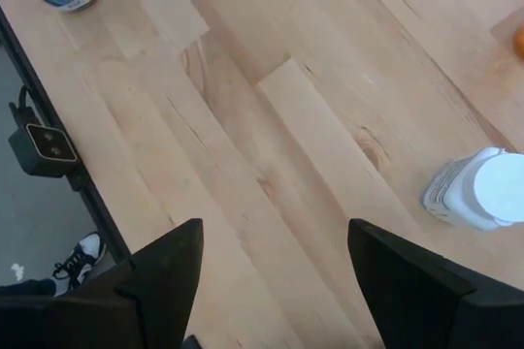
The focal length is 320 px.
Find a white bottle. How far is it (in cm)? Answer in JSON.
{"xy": [490, 190], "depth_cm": 17.7}
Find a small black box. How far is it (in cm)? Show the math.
Position in the image: (40, 143)
Edges: (30, 123), (56, 176)
Size in pixels = sqrt((56 - 30)^2 + (176 - 123)^2) = 59 px
Real size: about 5.7 cm
Distance = focal length * real size / size in pixels = 320 * 5.7 / 59 = 30.9 cm
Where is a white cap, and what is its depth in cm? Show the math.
Position in the image: (514, 180)
Edges: (514, 153), (514, 222)
Size in pixels = 222 - 153 = 69 px
Real size: about 3.8 cm
Distance = focal length * real size / size in pixels = 320 * 3.8 / 69 = 17.6 cm
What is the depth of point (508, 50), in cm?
25.6
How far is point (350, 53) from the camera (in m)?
0.286
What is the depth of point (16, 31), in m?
0.389
